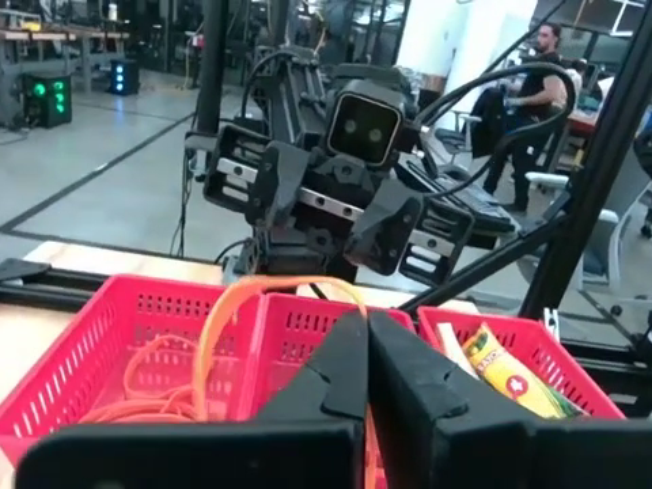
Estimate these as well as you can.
**Between the point at column 105, row 368 and the point at column 158, row 222, what's the distance? I need it in centimetres. Return JSON.**
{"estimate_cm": 267.3}

**Between the point at column 270, row 353 and the point at column 538, row 300, what's the distance? I need it in centimetres. Return JSON.**
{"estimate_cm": 41.5}

**Between the point at column 23, row 402 and the point at column 224, row 25, what's the distance? I need it in centimetres. Return JSON.**
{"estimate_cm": 86.3}

**Tell me the distance from the viewpoint to the point at column 105, row 368. I need it in centimetres. Return JSON.**
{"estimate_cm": 29.0}

**What distance is the point at column 224, row 25 from the camera at? I need it in centimetres. Return JSON.**
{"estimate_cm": 89.4}

**Camera-to-point at column 158, row 222 range? I need it in centimetres. Return JSON.**
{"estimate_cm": 279.0}

**Compute the depth of the point at column 270, row 353 in camera coordinates. I need it in centimetres. Return JSON.**
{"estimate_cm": 33.5}

**depth of the point at column 23, row 402
I need it in centimetres. Return JSON.**
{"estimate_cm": 21.0}

